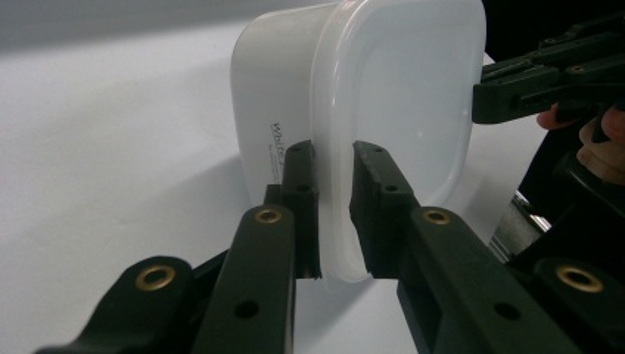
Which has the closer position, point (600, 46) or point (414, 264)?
point (414, 264)

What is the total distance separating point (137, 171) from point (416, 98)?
0.471 feet

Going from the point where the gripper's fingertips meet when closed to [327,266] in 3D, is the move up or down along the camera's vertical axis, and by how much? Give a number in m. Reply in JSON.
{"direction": "down", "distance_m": 0.032}

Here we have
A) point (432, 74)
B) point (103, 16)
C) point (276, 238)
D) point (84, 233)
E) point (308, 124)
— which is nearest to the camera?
point (276, 238)

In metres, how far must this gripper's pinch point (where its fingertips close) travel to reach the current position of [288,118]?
0.032

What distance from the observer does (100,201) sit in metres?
0.144

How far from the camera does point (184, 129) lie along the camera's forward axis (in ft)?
0.597

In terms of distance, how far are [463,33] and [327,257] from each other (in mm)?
130

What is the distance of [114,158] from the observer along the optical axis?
0.511ft

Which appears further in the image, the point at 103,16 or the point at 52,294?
the point at 103,16

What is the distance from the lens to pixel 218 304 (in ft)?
0.169

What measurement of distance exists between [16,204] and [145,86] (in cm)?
8.7

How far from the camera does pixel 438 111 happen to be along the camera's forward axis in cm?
17.2

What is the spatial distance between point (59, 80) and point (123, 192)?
71mm

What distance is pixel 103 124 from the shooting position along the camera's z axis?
162 millimetres

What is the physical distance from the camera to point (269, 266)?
0.196ft

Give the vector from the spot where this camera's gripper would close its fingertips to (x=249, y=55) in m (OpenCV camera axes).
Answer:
(-0.037, -0.054, 0.024)

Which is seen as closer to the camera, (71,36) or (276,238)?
(276,238)

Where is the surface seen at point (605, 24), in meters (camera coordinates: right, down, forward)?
(0.170, -0.089, 0.186)

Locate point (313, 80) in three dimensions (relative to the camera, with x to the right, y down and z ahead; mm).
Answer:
(0, -31, 103)

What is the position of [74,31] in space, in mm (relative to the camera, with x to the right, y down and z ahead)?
(-135, -83, 180)

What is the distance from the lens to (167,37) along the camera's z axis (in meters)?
0.209

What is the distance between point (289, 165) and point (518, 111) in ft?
0.462

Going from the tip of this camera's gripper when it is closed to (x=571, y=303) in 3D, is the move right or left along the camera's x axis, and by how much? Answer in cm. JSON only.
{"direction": "right", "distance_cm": 3.3}

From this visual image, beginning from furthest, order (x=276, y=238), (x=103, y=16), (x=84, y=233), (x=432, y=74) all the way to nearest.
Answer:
(x=103, y=16) → (x=432, y=74) → (x=84, y=233) → (x=276, y=238)

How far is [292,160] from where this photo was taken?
99 mm
